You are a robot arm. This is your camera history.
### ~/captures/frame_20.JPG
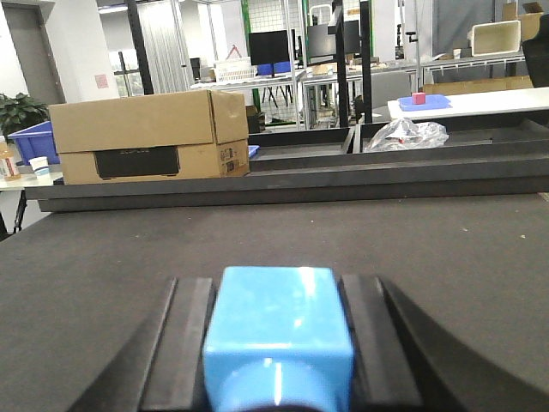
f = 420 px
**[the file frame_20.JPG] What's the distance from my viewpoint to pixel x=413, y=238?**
31.0 in

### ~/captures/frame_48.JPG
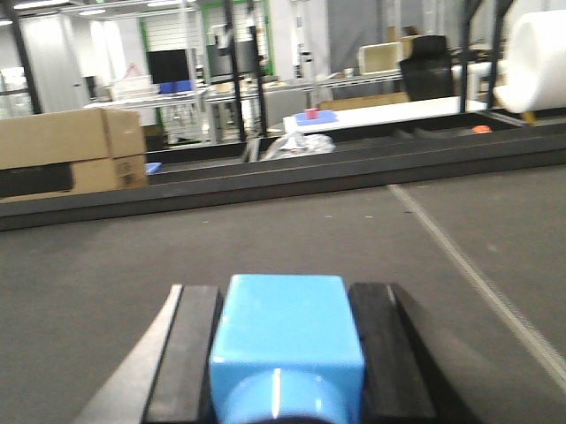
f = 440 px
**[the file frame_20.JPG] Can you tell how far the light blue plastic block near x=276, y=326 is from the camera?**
3.4 in

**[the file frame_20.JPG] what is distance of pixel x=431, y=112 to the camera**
77.7 in

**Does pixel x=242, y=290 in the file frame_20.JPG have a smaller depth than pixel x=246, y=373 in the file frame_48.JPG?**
no

